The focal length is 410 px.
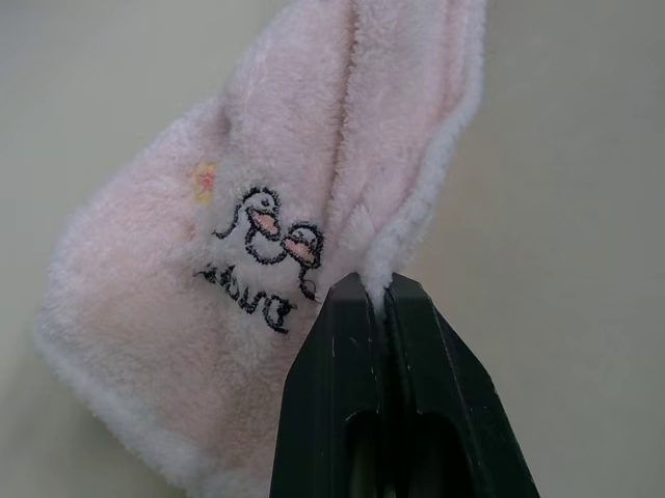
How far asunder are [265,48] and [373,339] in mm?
108

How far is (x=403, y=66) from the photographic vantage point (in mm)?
122

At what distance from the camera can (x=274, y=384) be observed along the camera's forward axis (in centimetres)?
10.7

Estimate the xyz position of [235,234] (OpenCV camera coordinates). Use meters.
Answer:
(-0.029, -0.005, 0.123)

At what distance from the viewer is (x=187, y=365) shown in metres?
0.117

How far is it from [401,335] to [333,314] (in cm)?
1.3

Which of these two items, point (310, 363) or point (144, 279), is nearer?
point (310, 363)

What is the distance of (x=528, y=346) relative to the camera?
0.352ft

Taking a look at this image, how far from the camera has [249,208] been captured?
124 millimetres

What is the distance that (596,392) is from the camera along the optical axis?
0.330ft

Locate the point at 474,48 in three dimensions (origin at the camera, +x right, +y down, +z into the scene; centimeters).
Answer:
(4.4, -6.4, 12.7)

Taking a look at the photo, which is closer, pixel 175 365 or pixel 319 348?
pixel 319 348

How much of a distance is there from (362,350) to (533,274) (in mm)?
70

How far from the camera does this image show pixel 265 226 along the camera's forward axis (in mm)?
121

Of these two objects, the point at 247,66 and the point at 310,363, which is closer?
the point at 310,363

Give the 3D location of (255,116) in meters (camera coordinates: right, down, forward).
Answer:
(-0.024, -0.042, 0.129)

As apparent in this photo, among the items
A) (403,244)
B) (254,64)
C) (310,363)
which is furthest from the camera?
(254,64)

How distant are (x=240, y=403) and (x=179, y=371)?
0.022m

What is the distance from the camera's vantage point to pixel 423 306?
0.075m

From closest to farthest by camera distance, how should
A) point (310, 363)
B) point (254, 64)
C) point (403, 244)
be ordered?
point (310, 363) < point (403, 244) < point (254, 64)

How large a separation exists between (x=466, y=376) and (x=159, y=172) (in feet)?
0.396

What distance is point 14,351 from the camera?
14.4cm

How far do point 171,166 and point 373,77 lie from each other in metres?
0.074
